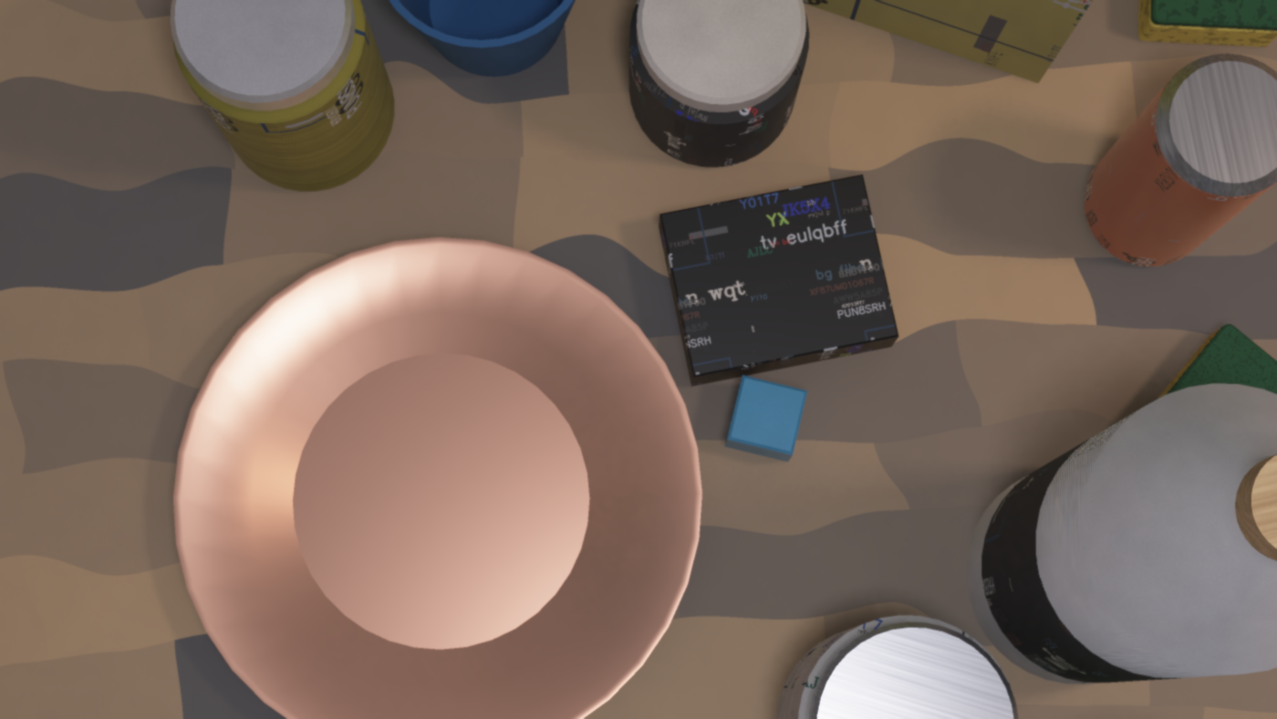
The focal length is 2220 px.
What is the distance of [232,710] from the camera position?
890 millimetres

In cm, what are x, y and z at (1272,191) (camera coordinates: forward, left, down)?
(92.6, -26.5, -7.0)

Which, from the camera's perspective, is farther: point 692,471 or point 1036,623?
point 692,471

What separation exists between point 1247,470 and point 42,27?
555 mm

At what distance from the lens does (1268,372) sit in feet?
2.92

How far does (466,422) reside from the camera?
35.61 inches

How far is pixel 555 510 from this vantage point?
35.40 inches

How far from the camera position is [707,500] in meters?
0.90

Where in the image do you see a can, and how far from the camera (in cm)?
[1187,161], 79.0 cm

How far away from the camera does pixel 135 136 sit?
92.7 cm

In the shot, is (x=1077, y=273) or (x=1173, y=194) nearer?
(x=1173, y=194)

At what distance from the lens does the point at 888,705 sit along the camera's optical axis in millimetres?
756

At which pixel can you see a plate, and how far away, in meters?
(437,490), 0.900 meters

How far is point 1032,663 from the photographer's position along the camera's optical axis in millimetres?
861

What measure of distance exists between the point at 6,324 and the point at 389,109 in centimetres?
18.1

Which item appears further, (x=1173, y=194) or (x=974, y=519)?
(x=974, y=519)

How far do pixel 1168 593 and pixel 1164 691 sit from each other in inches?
10.35

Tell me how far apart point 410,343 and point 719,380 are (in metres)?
0.13

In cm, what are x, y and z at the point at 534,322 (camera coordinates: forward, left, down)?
(90.3, 4.3, -1.5)
